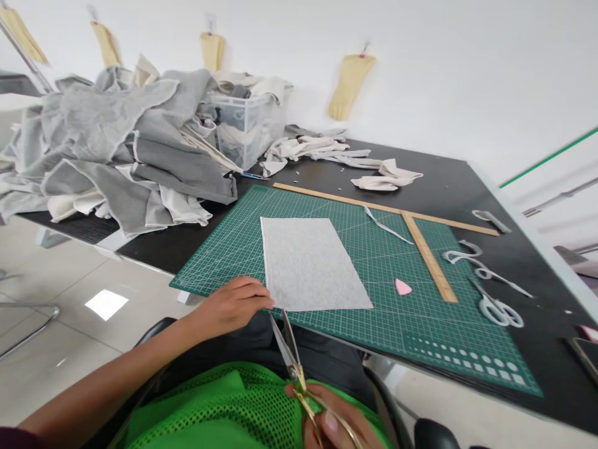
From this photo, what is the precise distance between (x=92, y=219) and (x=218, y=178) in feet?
1.111

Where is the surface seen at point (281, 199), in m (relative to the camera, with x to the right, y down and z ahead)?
(-0.056, -0.101, 0.583)

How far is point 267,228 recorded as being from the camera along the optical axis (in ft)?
1.552

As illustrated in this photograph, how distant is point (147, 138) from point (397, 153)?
3.708ft

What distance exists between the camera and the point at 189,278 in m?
0.337

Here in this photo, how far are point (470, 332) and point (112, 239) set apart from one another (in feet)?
2.453

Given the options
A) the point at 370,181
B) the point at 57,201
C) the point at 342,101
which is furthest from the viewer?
the point at 342,101

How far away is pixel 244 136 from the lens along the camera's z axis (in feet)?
1.830

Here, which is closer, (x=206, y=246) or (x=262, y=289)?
(x=262, y=289)

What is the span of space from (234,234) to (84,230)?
351 mm

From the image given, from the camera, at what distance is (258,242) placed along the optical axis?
0.441 m

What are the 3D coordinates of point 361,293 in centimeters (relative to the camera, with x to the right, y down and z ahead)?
(11.7, 17.9, 40.3)

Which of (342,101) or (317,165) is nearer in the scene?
(317,165)

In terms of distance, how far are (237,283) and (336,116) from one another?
1190 millimetres

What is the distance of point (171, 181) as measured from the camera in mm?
384

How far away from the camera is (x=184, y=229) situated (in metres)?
0.474

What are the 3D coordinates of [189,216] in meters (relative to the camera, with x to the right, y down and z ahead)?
(-0.261, -0.025, 0.418)

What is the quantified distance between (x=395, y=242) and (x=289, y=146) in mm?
596

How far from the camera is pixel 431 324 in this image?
15.68 inches

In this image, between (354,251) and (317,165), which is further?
(317,165)

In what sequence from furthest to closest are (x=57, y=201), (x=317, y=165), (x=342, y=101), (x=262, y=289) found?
(x=342, y=101) → (x=317, y=165) → (x=57, y=201) → (x=262, y=289)

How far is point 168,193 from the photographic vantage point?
0.399 metres

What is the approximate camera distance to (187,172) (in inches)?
16.88
